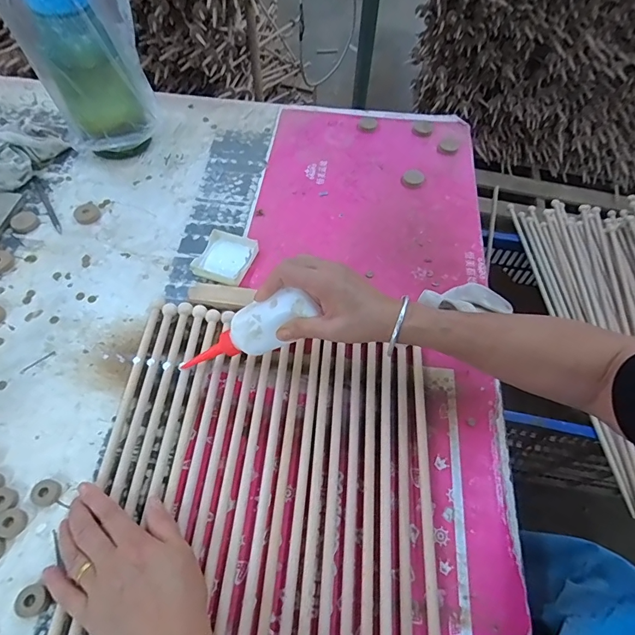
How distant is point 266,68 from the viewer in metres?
1.557

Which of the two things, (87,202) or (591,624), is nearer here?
(591,624)

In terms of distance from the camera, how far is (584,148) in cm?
138.4

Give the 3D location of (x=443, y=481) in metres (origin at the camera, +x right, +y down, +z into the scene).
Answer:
(0.134, 0.175, 0.431)

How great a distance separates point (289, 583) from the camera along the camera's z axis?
15.13 inches

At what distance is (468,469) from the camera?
43.7 cm

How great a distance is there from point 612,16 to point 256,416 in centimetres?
145.2

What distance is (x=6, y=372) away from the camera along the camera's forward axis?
0.496 m

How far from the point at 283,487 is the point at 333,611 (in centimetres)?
11.7

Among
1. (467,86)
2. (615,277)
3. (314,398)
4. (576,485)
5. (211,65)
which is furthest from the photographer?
(467,86)

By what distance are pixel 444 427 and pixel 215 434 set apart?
25.8 centimetres

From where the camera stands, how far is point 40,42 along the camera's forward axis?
53.8cm

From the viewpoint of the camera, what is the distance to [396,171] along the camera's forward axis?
0.682m

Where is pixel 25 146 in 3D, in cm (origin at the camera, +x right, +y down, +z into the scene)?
(-45.9, -27.0, 65.2)

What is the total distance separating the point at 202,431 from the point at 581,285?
0.840 meters

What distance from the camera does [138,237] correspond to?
0.605 metres

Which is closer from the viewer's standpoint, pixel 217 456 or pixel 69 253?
pixel 217 456

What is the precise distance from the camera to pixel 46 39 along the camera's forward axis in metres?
0.537

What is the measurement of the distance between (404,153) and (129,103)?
0.449 m

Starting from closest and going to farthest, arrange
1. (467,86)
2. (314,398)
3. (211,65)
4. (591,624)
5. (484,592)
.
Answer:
(591,624) < (484,592) < (314,398) < (211,65) < (467,86)

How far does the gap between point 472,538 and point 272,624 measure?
0.206 meters

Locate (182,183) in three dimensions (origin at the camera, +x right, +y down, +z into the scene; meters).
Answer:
(-0.220, -0.219, 0.667)

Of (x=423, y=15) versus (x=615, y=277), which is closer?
(x=615, y=277)
